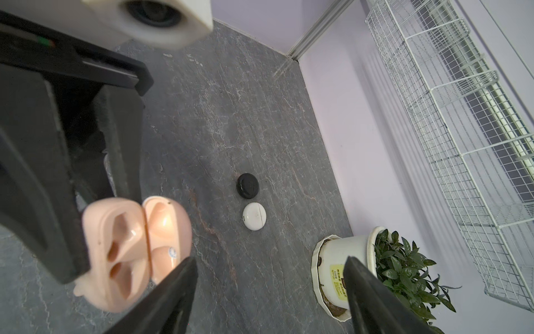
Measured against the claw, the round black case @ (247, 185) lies left.
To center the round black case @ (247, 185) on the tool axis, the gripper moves 0.045 m left and 0.122 m down.
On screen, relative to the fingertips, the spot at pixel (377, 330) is lower.
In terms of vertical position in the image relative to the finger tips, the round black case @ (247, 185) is further up.
